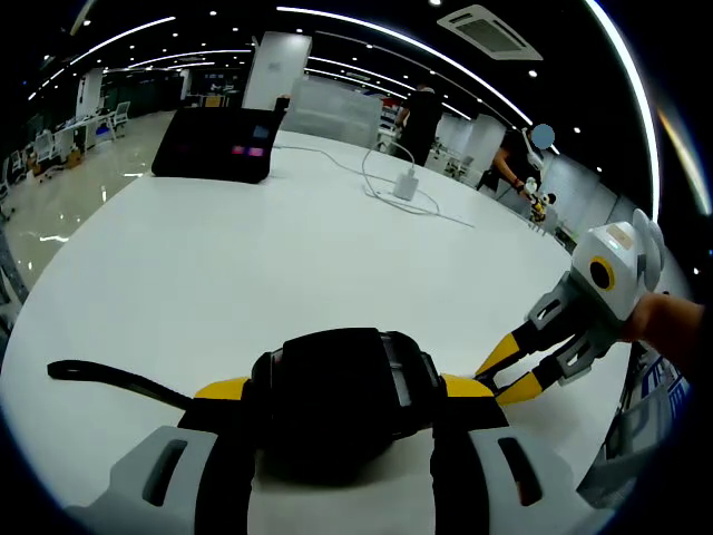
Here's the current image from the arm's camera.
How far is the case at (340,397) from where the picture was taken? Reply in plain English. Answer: Looking through the camera, the case at (340,397) is about 72mm away.
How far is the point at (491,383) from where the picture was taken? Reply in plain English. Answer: Looking through the camera, the point at (491,383) is about 174mm away.
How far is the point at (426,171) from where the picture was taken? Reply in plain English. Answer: Looking through the camera, the point at (426,171) is about 1014mm away.
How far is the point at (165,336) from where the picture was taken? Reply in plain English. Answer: Looking through the camera, the point at (165,336) is about 132mm away.
